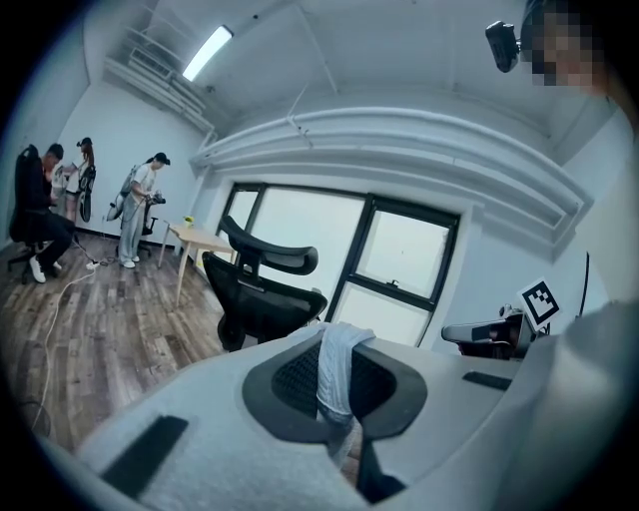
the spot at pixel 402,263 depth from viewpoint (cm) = 134
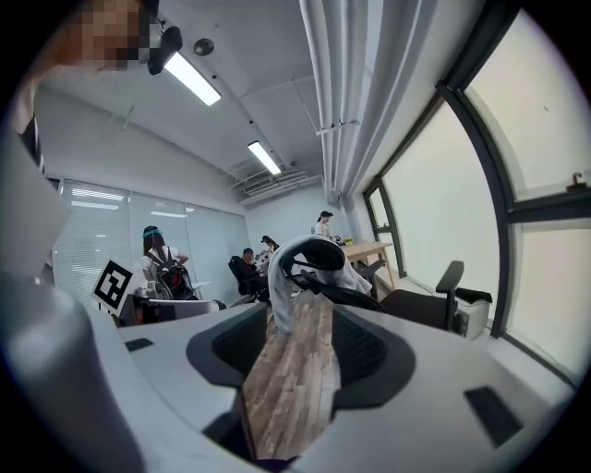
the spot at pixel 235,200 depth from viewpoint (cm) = 402
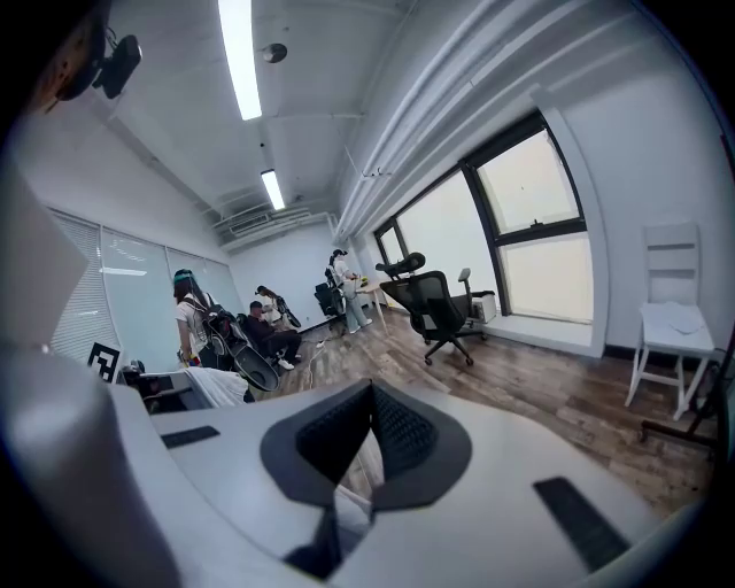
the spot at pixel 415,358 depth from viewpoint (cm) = 171
